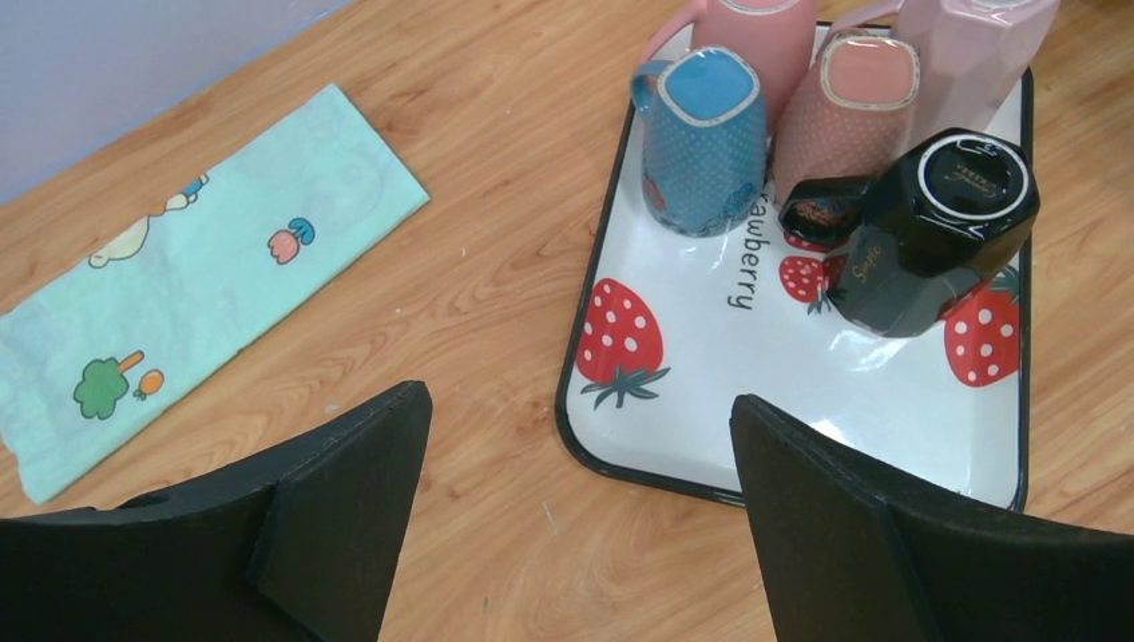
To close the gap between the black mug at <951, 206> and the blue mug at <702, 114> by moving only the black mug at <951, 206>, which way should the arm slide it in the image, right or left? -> Left.
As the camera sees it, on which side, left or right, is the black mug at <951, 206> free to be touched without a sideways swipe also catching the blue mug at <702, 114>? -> Right.
